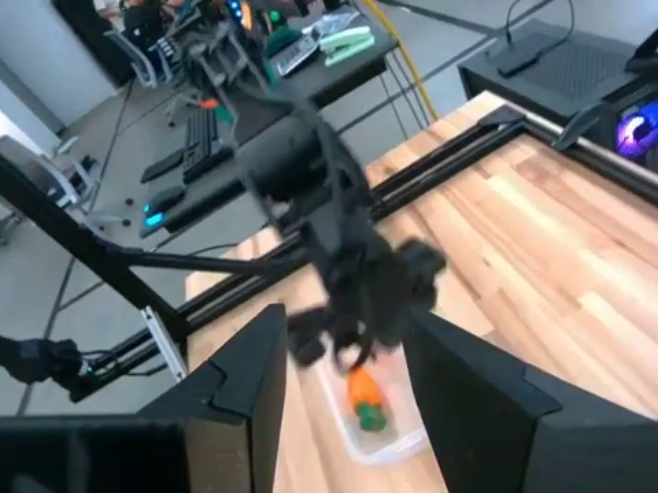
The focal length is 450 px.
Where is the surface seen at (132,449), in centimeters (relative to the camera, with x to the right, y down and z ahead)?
(-1.6, 1.6, 3.4)

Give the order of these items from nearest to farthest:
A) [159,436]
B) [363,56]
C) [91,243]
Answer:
1. [159,436]
2. [91,243]
3. [363,56]

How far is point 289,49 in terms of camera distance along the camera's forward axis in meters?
1.205

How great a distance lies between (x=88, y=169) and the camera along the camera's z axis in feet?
11.863

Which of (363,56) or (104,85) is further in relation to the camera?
(104,85)

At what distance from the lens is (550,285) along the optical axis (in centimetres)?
58.7

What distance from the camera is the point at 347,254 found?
12.40 inches

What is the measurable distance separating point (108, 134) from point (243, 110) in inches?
218.93

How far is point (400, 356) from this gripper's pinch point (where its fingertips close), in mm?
523

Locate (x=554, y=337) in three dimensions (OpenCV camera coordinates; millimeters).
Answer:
(264, 107, 539)

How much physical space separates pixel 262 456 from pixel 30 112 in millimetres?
6422

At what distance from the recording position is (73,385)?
0.847 m

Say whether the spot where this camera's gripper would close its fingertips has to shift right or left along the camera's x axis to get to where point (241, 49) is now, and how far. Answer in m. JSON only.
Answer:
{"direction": "left", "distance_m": 0.086}

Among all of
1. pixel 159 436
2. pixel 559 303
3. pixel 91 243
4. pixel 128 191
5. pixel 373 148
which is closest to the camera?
pixel 159 436

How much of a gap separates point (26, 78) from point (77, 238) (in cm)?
605.2

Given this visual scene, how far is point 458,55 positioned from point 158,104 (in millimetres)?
3505

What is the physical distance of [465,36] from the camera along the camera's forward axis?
317.8cm

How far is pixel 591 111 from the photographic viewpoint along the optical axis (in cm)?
70.7

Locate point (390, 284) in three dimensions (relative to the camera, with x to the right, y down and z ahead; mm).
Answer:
(45, 28, 338)

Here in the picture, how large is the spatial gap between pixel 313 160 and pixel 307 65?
0.866m

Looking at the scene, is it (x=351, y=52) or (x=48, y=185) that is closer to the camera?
(x=351, y=52)

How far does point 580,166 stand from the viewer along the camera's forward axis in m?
0.698

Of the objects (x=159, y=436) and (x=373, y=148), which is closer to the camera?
(x=159, y=436)

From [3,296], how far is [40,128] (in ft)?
7.810

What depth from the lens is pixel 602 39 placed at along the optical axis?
1.194 meters

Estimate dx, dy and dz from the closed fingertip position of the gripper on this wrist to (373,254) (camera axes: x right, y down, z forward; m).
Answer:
(0.029, -0.014, 0.211)

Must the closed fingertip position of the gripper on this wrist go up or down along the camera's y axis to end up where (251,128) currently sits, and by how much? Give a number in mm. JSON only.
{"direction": "up", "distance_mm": 114}
